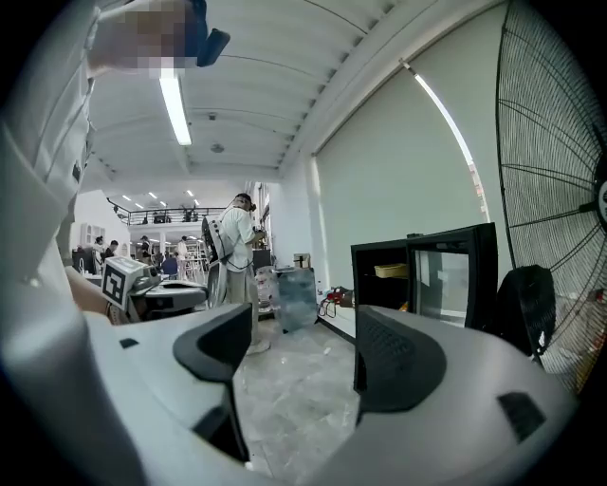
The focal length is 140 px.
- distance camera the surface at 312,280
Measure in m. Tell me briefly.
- From the lens, the surface at 312,280 is about 1.870 m away.
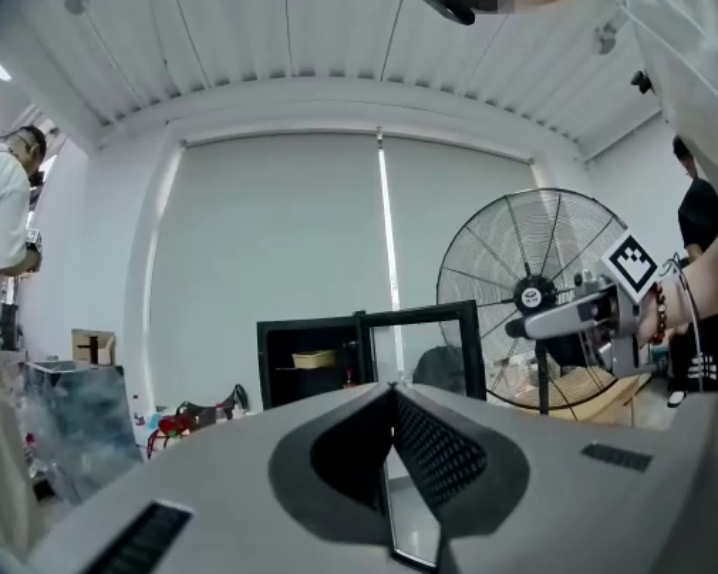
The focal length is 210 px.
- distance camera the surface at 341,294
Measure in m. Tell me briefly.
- From the lens, the surface at 341,294 is about 1.349 m away.
